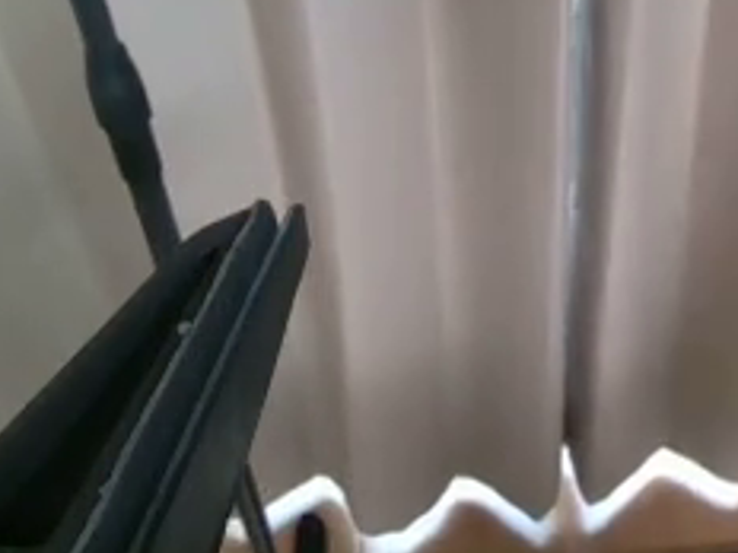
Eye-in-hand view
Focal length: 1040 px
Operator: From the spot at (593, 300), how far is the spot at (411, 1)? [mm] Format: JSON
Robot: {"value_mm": 363}
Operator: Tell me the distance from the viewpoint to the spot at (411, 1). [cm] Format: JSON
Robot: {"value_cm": 89.6}
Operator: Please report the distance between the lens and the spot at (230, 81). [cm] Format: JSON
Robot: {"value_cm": 94.3}
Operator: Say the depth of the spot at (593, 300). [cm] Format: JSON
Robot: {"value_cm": 106.2}
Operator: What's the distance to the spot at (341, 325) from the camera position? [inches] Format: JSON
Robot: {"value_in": 43.1}
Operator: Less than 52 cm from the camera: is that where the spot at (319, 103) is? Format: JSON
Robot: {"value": false}
